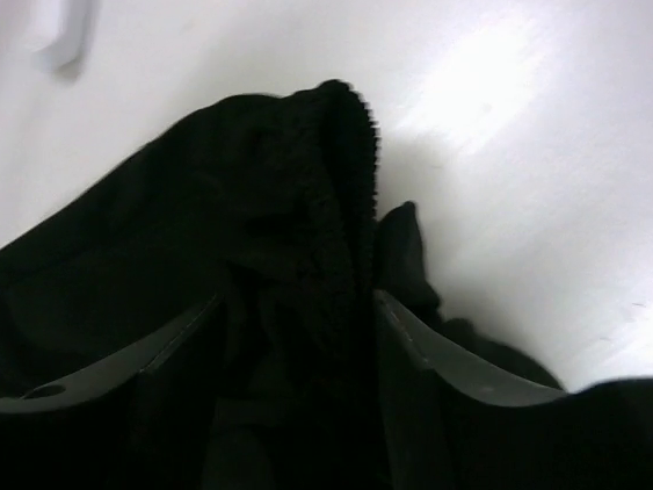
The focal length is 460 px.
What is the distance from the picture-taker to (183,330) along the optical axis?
0.107m

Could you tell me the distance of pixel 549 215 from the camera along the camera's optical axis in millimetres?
230

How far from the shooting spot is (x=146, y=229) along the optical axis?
284 millimetres

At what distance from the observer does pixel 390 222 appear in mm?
243

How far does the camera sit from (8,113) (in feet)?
1.099

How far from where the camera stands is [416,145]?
0.246 metres

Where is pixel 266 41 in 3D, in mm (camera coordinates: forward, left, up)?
(264, 35, 119)

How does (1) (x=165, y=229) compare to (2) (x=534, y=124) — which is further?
(1) (x=165, y=229)

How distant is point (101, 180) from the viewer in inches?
11.30

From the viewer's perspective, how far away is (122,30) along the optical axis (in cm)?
29.4

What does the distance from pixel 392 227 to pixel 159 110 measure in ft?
0.560

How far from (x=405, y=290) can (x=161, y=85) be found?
0.201 meters

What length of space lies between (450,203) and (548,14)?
0.100 m

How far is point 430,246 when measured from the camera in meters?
0.250

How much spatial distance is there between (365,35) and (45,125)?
241mm

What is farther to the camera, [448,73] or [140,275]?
[140,275]

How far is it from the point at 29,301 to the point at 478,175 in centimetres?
31.0

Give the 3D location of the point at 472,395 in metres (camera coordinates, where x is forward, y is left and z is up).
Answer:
(0.067, -0.021, -0.022)

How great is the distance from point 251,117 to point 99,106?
0.444 ft

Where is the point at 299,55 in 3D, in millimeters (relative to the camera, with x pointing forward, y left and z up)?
(259, 15, 108)

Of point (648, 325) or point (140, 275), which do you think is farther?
point (140, 275)
